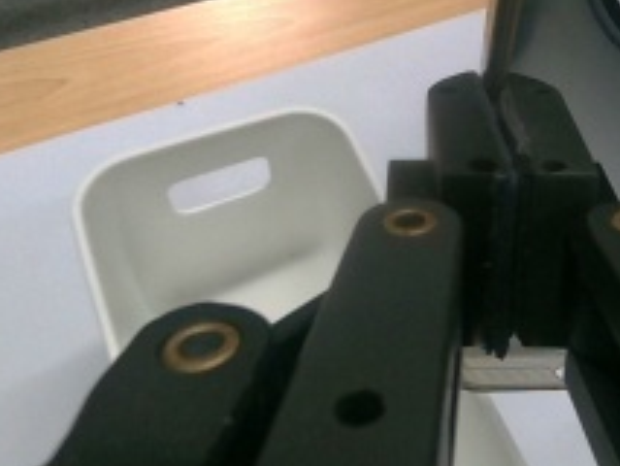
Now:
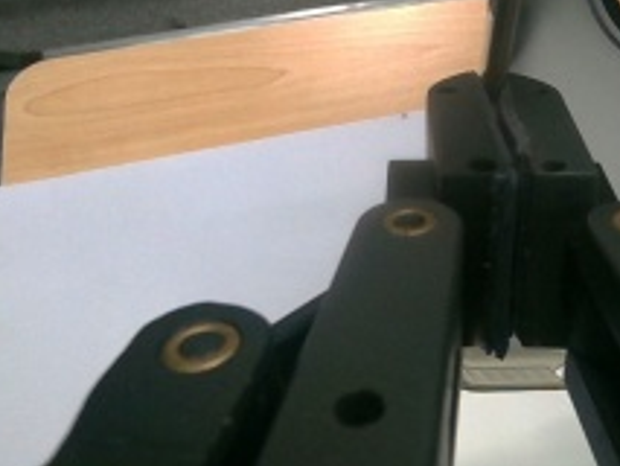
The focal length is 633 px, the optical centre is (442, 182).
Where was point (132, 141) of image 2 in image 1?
out of view
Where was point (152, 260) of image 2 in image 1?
out of view
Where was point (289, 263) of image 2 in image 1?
[72, 251]
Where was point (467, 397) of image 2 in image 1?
hidden
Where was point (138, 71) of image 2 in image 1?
out of view
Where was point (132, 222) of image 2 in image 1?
out of view
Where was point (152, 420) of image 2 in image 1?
on the gripper
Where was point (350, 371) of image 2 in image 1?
on the gripper
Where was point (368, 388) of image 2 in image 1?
on the gripper
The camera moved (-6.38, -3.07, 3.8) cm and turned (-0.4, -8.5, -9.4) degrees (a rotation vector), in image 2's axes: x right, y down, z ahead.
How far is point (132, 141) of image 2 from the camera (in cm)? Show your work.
Match in image 1: out of view, so can't triangulate
Estimated depth ≈ 33.1 cm
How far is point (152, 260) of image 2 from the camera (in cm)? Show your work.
Match in image 1: out of view, so can't triangulate
Estimated depth ≈ 27.1 cm
